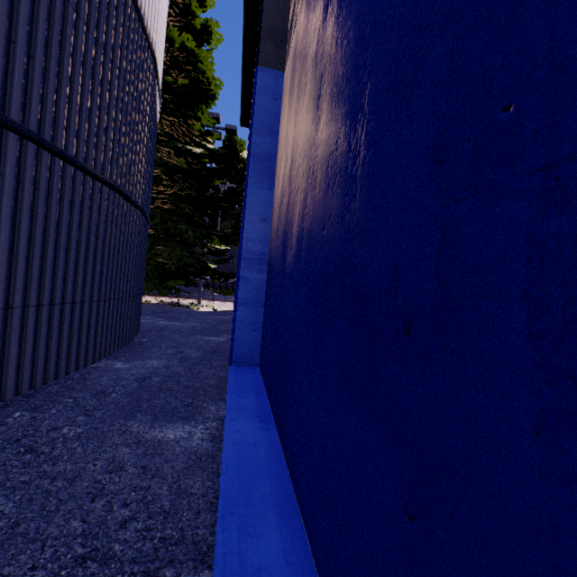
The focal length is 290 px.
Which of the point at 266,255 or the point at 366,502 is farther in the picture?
the point at 266,255

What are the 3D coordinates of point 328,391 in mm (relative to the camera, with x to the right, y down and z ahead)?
(205, 528, 1475)

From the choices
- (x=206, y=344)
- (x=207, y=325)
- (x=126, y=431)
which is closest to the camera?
(x=126, y=431)

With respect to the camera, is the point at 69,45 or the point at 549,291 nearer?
the point at 549,291

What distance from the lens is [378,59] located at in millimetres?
1229

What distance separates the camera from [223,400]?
3500 mm

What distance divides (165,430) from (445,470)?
8.85 ft

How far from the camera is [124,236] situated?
17.1 ft

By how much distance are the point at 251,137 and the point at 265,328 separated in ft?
10.4

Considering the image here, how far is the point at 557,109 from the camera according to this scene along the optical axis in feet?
1.62

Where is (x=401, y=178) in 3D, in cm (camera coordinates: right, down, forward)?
(38, -37, 96)

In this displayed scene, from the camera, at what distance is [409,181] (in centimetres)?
92

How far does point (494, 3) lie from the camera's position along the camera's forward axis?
646 mm

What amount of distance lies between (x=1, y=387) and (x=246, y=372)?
2.80 metres

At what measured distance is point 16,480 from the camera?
1.92m

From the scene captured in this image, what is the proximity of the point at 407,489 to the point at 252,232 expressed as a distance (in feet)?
14.5

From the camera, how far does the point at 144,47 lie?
17.6 ft

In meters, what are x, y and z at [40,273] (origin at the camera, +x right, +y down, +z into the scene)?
(-2.84, -0.17, 3.30)

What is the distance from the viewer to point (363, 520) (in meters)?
1.02

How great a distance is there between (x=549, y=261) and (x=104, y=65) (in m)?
5.65

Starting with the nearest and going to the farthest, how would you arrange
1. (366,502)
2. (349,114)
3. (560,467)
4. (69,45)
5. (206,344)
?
(560,467), (366,502), (349,114), (69,45), (206,344)

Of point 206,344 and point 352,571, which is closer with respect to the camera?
point 352,571

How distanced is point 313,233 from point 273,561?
1.88 meters
